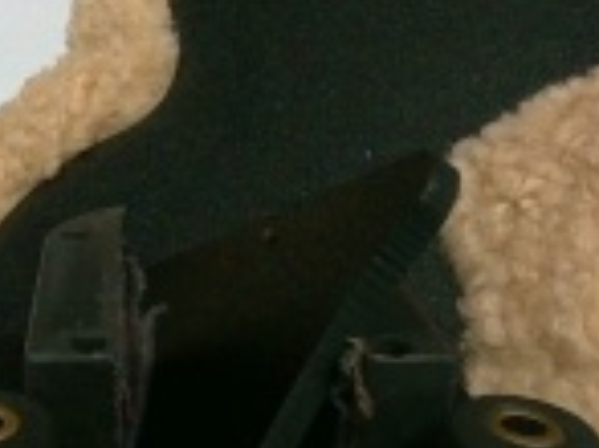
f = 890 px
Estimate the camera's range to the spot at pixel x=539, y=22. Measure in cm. around 13.1 centimeters
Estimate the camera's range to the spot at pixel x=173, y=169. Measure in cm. around 14.1 centimeters
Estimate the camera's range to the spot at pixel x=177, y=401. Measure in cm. around 9.0 centimeters
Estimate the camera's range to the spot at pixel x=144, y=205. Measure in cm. around 13.8 centimeters
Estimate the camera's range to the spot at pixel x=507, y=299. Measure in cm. around 10.5 centimeters
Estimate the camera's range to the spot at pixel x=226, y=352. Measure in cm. around 9.0 centimeters
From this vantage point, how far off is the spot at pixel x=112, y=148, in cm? around 15.1 centimeters
